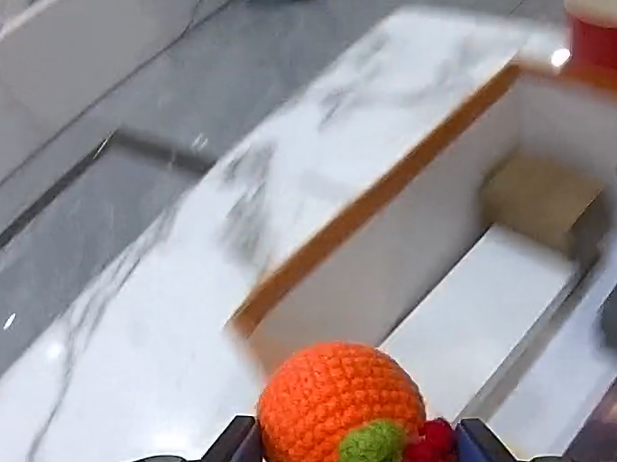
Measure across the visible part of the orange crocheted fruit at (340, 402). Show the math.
True size ≈ 3.2 cm
Endpoints: (265, 448), (399, 367)
Size in the image = sqrt((399 - 265)^2 + (448 - 367)^2) = 157 px
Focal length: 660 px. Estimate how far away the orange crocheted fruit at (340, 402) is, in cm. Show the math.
Depth = focal length * true size / size in the image = 660 * 3.2 / 157 = 13.5 cm
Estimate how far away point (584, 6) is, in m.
0.37
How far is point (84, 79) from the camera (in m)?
1.41
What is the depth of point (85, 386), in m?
0.39
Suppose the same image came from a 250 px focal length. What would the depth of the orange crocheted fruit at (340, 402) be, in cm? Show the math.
Depth = focal length * true size / size in the image = 250 * 3.2 / 157 = 5.1 cm
